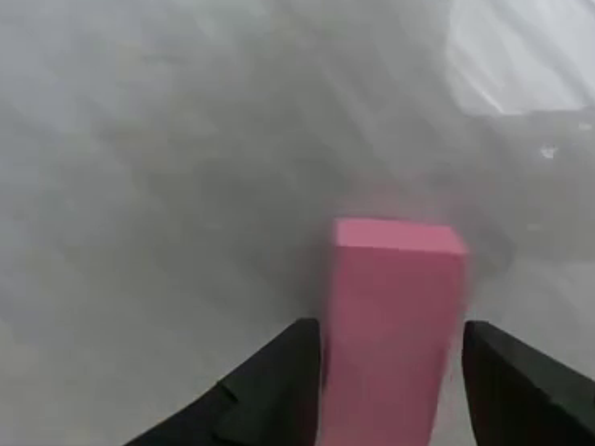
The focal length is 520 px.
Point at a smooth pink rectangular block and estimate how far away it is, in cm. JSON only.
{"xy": [399, 260], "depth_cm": 9.5}
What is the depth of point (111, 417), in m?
0.133
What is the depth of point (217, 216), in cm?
11.1
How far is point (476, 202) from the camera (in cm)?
10.8
